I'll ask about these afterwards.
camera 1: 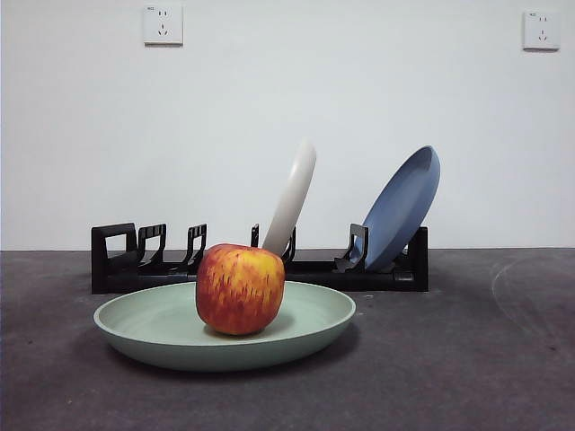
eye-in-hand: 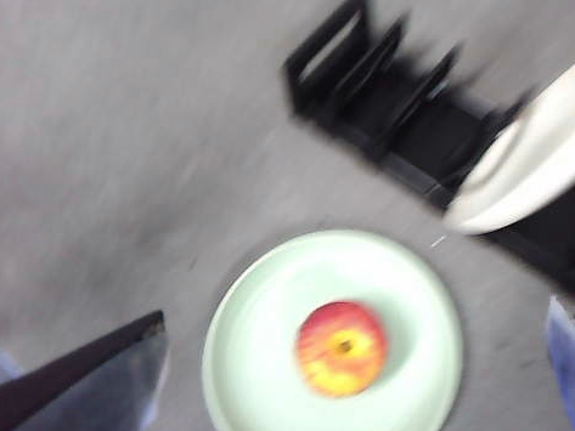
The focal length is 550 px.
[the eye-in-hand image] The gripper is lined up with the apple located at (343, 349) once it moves 0.5 inches to the left and 6.2 inches down.
